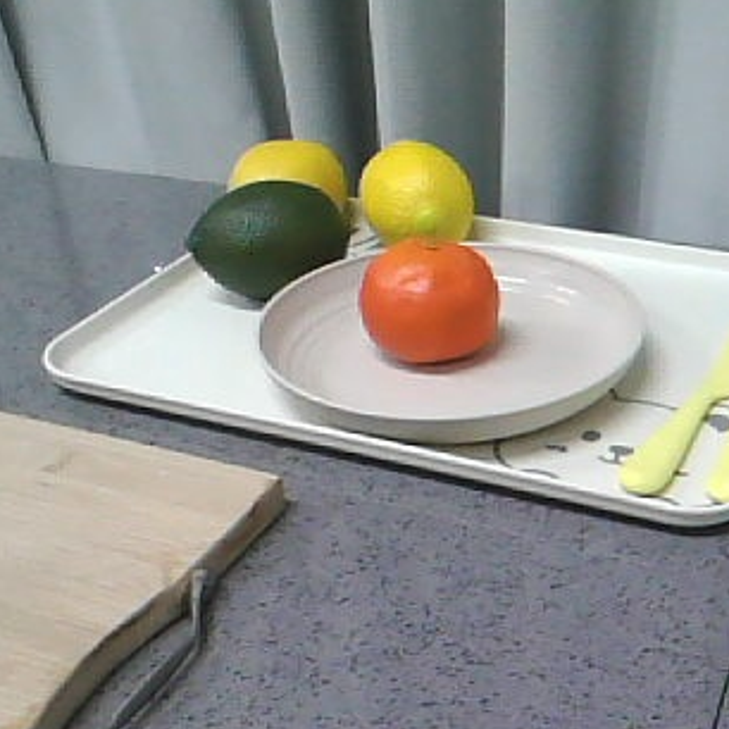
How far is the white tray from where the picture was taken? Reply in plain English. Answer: Around 637mm.
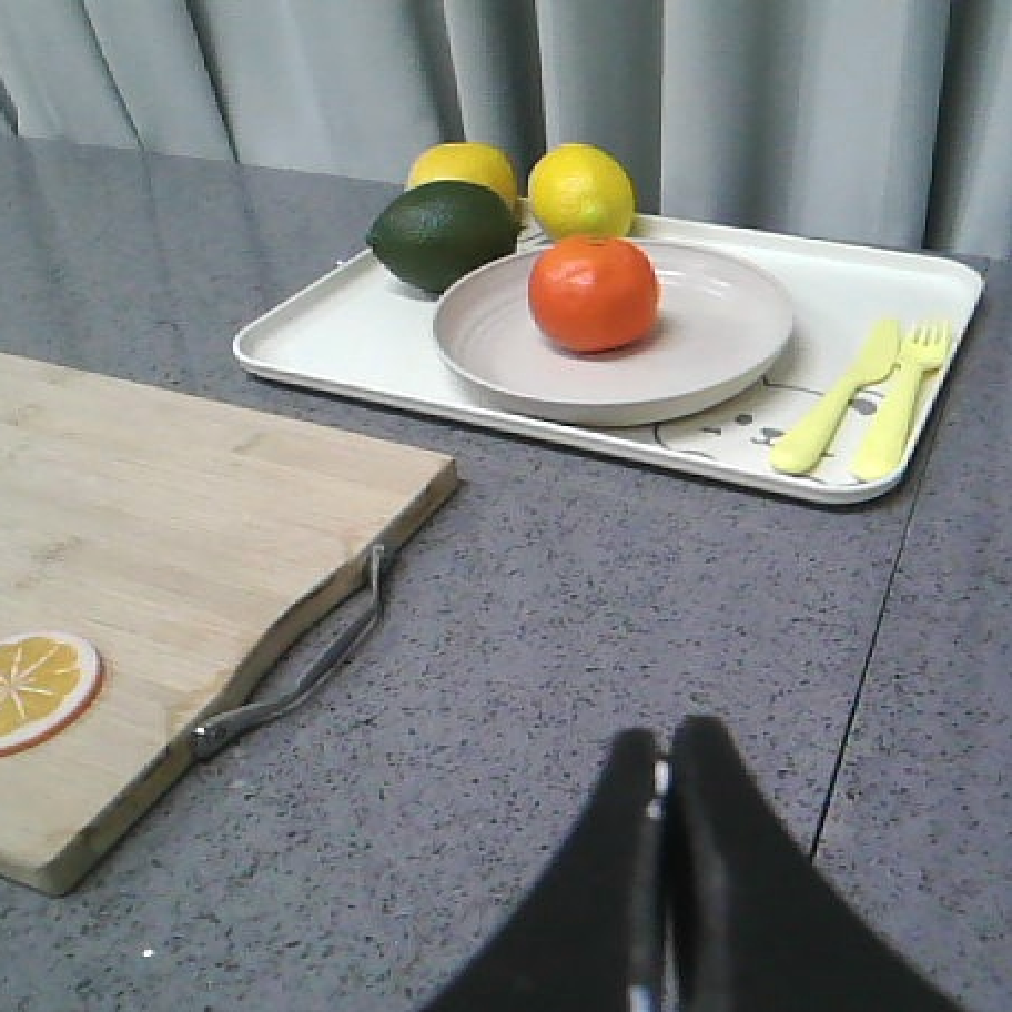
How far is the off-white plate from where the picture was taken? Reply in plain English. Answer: Around 649mm.
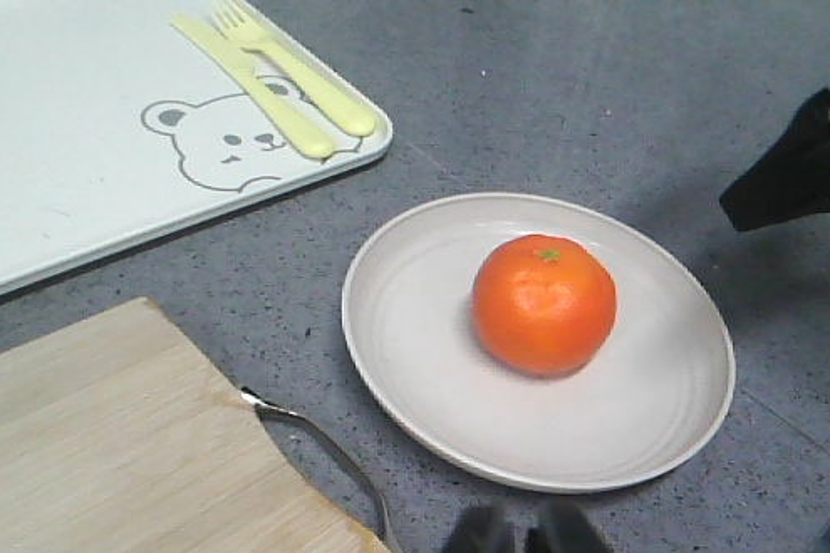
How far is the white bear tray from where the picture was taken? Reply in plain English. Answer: Around 463mm.
